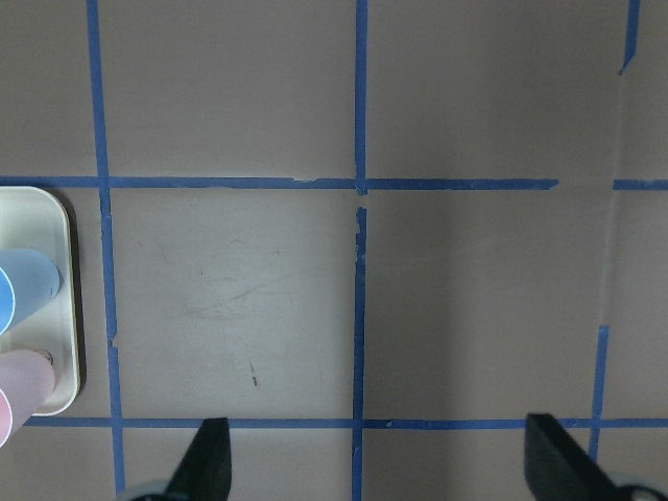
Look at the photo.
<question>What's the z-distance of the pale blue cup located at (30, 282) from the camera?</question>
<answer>0.409 metres</answer>
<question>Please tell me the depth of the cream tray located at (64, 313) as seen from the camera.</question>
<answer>0.467 metres</answer>
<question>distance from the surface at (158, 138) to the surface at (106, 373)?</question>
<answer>0.236 metres</answer>
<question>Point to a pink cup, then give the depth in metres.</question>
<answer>(22, 381), 0.423 metres</answer>
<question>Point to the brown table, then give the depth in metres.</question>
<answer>(239, 282), 0.467 metres</answer>
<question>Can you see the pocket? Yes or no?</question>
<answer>no</answer>
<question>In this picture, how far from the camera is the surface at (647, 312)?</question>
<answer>0.474 metres</answer>
